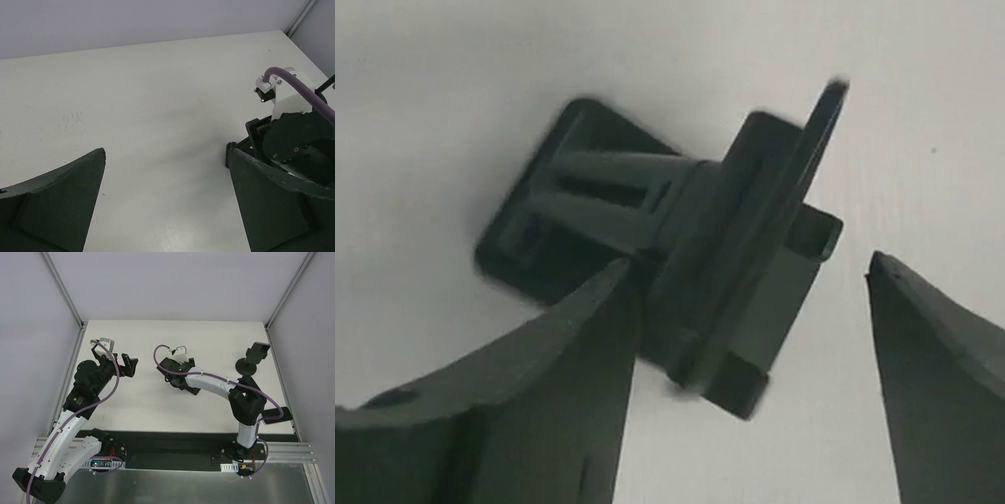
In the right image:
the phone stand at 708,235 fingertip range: 14 millimeters.
